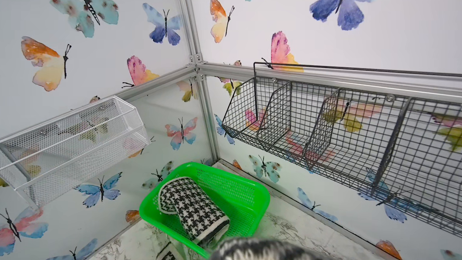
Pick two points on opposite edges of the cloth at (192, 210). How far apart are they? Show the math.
Real size ≈ 11.3 cm
Opposite edges: (180, 223), (207, 195)
Size in the image = sqrt((207 - 180)^2 + (223 - 195)^2) = 39 px
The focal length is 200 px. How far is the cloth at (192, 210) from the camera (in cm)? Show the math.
Distance = focal length * real size / size in the image = 200 * 11.3 / 39 = 57.9 cm
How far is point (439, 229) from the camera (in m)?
0.42
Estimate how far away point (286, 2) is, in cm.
43.7
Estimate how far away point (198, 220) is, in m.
0.56
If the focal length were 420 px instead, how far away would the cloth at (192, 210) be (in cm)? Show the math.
Distance = focal length * real size / size in the image = 420 * 11.3 / 39 = 121.7 cm
